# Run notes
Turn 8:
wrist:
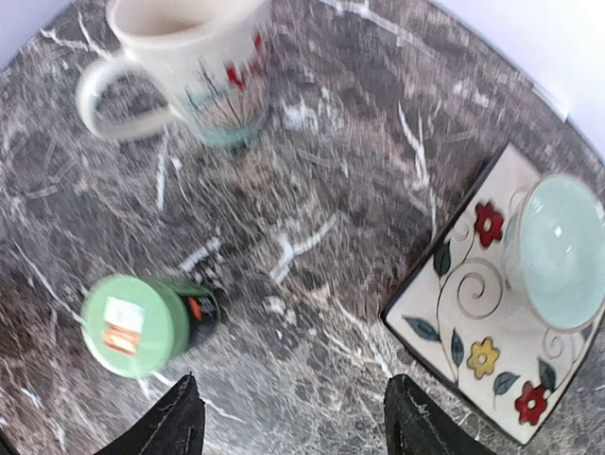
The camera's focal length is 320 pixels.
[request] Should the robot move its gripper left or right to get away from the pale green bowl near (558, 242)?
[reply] left
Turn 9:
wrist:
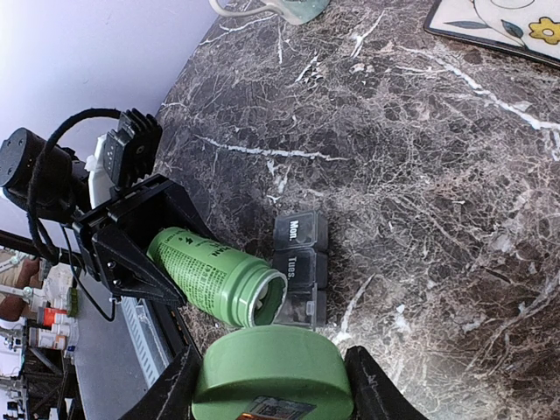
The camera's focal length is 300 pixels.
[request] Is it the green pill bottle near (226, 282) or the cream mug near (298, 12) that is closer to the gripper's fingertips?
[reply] green pill bottle
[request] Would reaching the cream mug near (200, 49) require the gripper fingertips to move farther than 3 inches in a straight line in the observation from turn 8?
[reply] yes
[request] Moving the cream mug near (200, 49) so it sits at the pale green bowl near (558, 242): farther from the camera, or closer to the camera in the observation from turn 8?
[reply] farther
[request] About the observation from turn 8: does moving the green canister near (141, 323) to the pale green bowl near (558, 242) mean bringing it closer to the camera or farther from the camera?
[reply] farther
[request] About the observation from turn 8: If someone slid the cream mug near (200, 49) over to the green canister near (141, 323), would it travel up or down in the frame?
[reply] down
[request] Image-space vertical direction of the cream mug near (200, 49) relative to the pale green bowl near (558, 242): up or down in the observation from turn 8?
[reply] up
